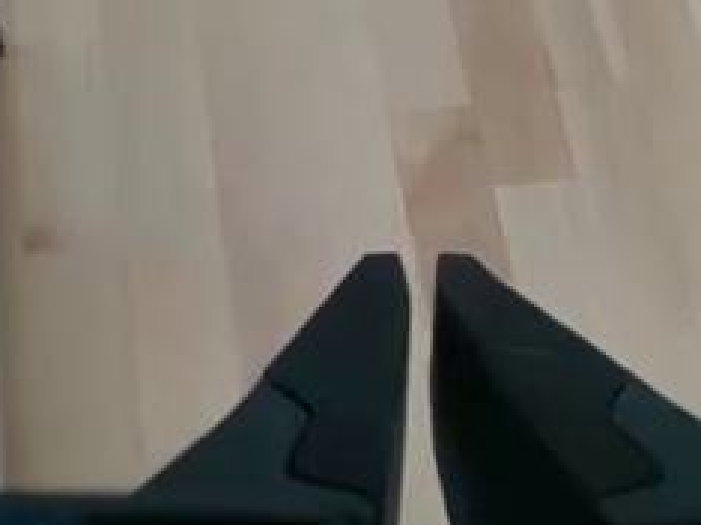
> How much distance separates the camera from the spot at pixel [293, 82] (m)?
Roughly 0.502 meters
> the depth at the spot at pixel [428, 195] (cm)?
Roughly 49.6 centimeters
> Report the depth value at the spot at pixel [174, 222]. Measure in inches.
Roughly 18.6 inches
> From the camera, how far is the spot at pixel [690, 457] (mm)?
Roughly 66 millimeters
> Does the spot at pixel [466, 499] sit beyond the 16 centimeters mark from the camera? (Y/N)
N
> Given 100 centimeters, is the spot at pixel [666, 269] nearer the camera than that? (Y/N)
Y
